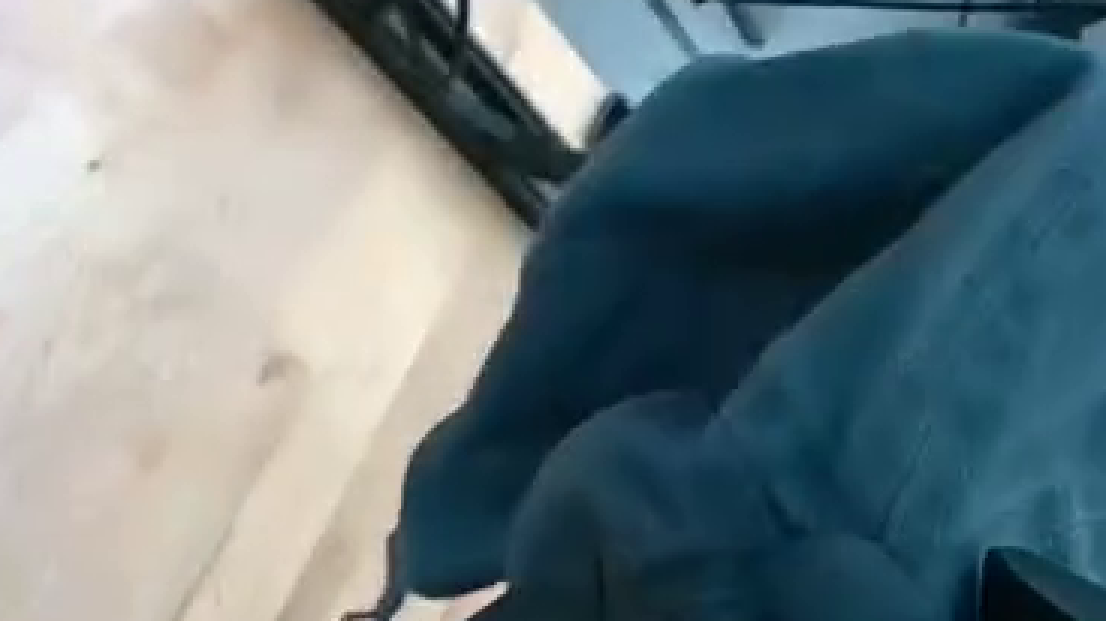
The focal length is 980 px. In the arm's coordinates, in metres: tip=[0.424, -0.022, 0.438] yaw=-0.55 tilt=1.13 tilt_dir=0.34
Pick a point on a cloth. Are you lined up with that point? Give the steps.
Cloth: at (881, 354)
Going straight down, the gripper lands at: (788, 581)
Gap right in the image ≈ -0.005 m, ignoring height (the point only appears right of the landing spot because of the viewpoint)
Gap up in the image ≈ 0.022 m
Image right, in the arm's axes = (cos(yaw), sin(yaw)) = (cos(-0.55), sin(-0.55)) = (0.853, -0.523)
Image up, in the arm's axes = (-sin(yaw), cos(yaw)) = (0.523, 0.853)
Move = gap right * image right + gap up * image up = -0.005 * (0.853, -0.523) + 0.022 * (0.523, 0.853) = (0.007, 0.021) m
Goal = tip + move = (0.424, -0.022) + (0.007, 0.021) = (0.431, -0.001) m
Distance to move = sqrt(0.007^2 + 0.021^2) = 0.022 m
Lined up (within 0.02 m)? 0.022 >= 0.02, so no
